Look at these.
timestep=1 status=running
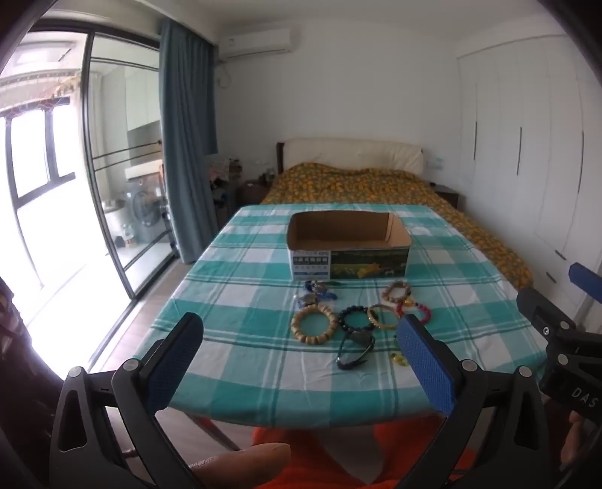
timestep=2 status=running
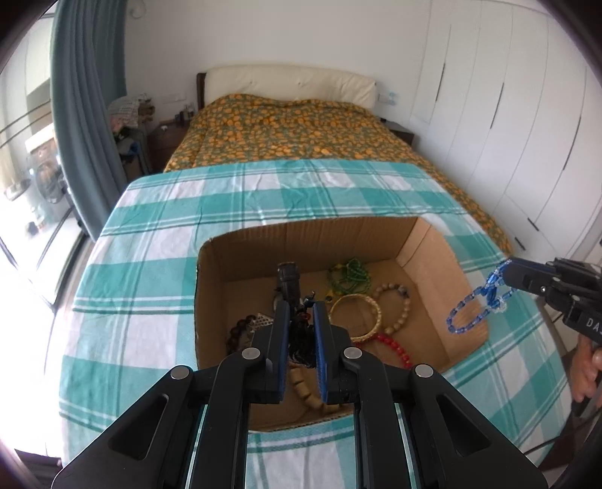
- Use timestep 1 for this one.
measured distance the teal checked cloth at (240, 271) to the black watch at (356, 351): 1.2 ft
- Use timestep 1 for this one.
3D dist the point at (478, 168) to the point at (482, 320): 8.7 ft
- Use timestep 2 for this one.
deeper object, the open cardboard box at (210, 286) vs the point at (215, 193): the point at (215, 193)
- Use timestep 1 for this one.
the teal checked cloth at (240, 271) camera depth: 1.9 ft
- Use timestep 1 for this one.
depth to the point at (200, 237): 6.6 ft
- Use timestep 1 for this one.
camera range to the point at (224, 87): 7.4 ft
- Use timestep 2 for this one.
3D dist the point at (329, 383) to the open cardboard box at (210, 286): 0.7 ft
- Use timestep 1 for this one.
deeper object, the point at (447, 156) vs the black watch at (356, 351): the point at (447, 156)
